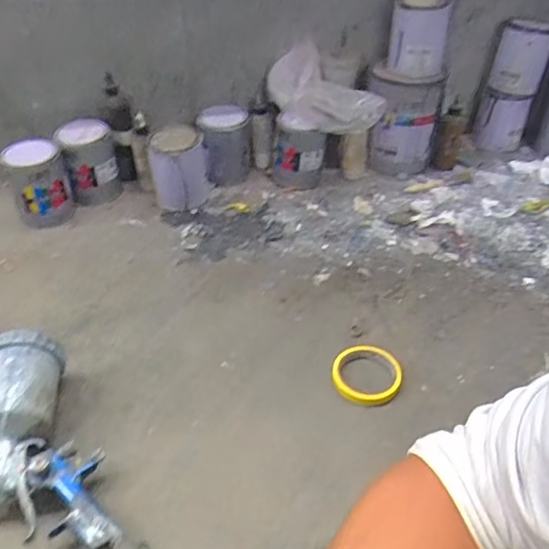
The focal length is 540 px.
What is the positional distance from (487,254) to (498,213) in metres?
0.140

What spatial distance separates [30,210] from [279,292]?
1.645ft

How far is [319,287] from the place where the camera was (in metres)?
0.895

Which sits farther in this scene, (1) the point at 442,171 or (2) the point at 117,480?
(1) the point at 442,171

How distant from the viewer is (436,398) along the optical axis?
0.726 meters

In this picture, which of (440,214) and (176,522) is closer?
(176,522)

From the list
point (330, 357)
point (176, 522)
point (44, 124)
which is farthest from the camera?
point (44, 124)

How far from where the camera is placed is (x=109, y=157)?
3.446ft

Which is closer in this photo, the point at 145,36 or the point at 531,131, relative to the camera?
the point at 145,36

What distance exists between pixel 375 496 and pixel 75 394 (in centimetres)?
55.9

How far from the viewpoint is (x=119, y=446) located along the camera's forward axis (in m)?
0.679

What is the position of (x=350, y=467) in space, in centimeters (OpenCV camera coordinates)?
(9.3, 23.5, 65.7)

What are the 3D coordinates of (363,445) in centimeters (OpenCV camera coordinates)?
(11.2, 21.6, 68.1)

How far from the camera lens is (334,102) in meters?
1.027

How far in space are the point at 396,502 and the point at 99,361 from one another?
59.6 cm

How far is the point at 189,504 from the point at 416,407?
31.6 centimetres

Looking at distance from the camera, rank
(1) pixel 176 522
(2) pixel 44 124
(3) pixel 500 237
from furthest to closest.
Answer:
(2) pixel 44 124 → (3) pixel 500 237 → (1) pixel 176 522

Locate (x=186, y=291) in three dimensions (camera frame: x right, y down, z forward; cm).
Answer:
(-14.8, 2.9, 90.4)

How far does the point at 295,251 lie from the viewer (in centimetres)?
96.5

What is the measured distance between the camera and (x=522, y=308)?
860 millimetres

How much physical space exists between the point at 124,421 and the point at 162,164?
0.498m

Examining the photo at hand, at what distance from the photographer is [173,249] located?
97.7 cm

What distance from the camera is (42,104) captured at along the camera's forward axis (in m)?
1.085
